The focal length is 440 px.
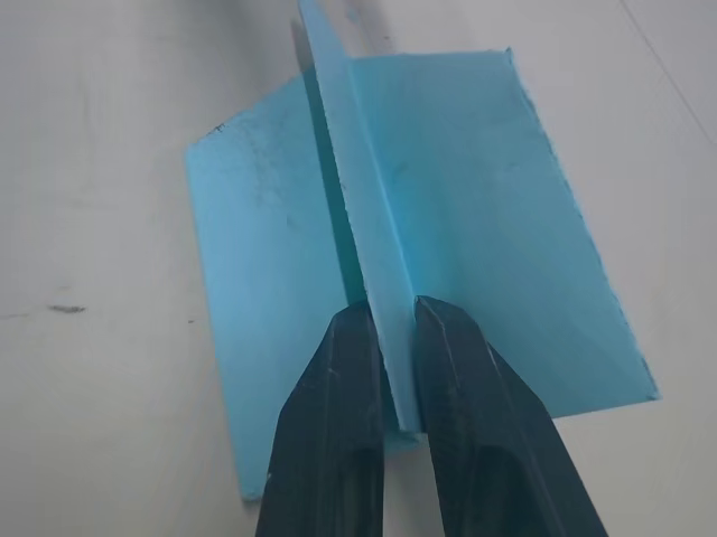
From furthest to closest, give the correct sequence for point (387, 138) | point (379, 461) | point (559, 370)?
point (387, 138), point (559, 370), point (379, 461)

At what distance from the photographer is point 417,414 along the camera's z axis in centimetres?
8.0

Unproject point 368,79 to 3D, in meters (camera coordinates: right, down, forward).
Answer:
(0.003, -0.053, 0.125)

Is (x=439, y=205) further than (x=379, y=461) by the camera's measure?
Yes

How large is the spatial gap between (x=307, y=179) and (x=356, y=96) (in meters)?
0.031

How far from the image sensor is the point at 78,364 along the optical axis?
0.100m

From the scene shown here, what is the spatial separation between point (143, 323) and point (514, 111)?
0.107 meters

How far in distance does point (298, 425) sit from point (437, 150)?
0.080m

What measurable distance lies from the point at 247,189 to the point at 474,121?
63mm

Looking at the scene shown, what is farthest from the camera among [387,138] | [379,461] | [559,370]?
[387,138]

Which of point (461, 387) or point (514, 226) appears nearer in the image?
point (461, 387)

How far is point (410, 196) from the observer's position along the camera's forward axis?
4.53 inches

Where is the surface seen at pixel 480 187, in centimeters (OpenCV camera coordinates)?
(3.0, -2.0, 10.9)

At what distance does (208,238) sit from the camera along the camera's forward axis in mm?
117

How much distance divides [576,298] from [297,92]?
88 millimetres

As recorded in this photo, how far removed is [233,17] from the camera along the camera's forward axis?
16.4 cm

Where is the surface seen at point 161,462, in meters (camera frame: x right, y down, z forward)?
(-0.044, 0.044, 0.097)

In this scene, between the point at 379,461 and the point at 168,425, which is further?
the point at 168,425

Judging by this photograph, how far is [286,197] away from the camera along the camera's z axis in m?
0.113

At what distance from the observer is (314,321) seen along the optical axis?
0.336 ft

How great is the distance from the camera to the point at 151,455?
97 millimetres

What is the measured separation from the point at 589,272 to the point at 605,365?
1.9 centimetres

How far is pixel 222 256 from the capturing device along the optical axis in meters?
0.115
